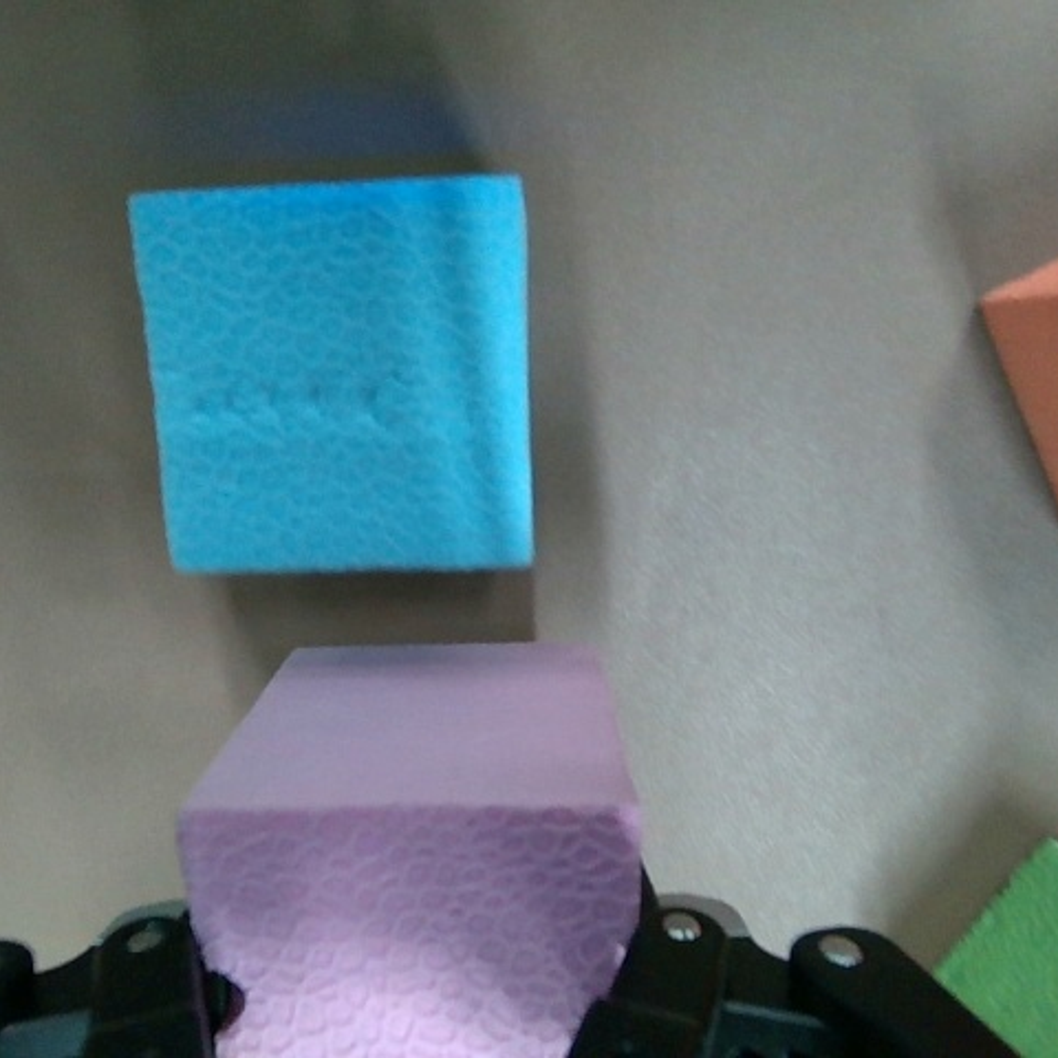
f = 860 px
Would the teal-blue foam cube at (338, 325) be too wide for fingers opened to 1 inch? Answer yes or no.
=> yes
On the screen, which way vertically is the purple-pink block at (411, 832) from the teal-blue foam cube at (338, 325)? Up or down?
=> down
